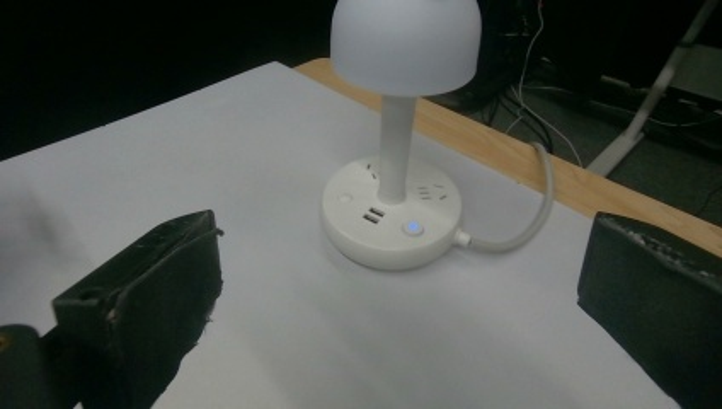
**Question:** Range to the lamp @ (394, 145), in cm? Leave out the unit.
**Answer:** 26

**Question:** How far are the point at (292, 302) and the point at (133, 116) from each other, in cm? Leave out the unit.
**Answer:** 34

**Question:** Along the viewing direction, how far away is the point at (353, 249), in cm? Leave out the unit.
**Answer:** 28

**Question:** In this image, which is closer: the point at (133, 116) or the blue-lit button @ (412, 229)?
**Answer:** blue-lit button @ (412, 229)

